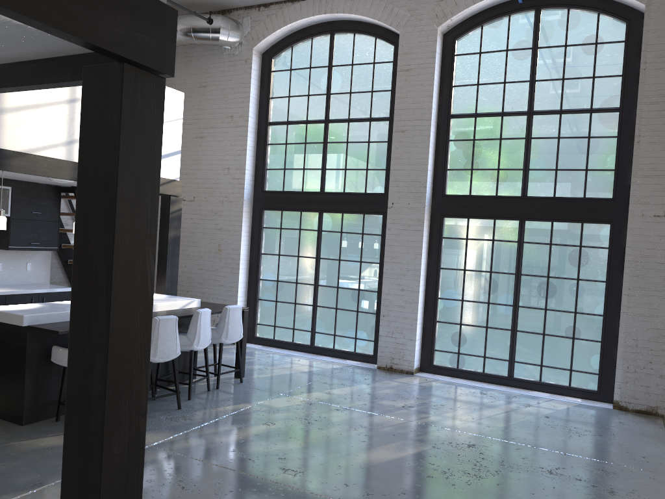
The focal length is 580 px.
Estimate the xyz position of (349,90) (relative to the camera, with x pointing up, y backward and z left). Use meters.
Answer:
(2.55, -8.74, -0.26)

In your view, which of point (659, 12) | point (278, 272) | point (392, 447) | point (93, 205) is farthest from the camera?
point (278, 272)

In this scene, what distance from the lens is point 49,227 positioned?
26.0ft

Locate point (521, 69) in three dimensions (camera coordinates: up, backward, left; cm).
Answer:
(250, -761, -249)

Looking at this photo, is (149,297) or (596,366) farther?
(596,366)

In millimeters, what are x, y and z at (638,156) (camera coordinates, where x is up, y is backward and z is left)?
(1190, -6709, -3560)

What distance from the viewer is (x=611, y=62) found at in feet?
23.4

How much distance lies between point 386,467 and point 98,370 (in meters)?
3.44

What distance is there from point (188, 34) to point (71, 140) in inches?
156

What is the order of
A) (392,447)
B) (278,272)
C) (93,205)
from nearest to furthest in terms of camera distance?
(93,205), (392,447), (278,272)

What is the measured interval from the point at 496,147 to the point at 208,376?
15.6 ft

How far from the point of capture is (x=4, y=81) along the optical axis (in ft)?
6.43

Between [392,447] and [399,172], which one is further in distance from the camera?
[399,172]

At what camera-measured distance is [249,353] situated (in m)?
8.62

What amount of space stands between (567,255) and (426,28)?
357 cm

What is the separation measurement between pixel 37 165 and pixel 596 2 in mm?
6718

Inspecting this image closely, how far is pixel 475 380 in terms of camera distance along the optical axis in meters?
7.81

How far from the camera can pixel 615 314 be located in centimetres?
704

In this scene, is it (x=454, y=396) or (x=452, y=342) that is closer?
(x=454, y=396)

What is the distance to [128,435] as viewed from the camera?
164cm

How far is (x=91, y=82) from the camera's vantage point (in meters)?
1.59

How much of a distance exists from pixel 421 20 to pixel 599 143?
2885mm

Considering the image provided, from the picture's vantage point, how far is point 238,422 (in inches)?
214
